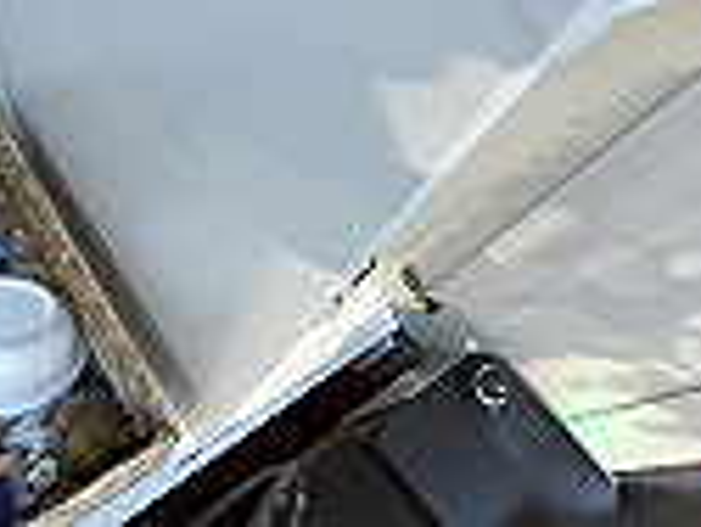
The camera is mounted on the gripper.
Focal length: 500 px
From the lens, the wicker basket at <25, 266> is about 65 cm away.
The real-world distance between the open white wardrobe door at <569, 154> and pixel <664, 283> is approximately 18 cm.
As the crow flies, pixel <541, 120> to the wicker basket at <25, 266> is 65 cm.
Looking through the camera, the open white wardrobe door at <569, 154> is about 52 cm away.
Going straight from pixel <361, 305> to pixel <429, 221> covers 23 cm.
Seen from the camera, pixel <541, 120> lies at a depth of 53 cm.
